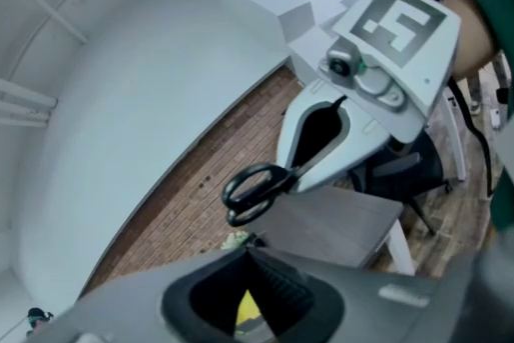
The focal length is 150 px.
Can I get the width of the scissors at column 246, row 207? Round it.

6 cm

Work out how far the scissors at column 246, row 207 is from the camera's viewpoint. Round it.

12 cm

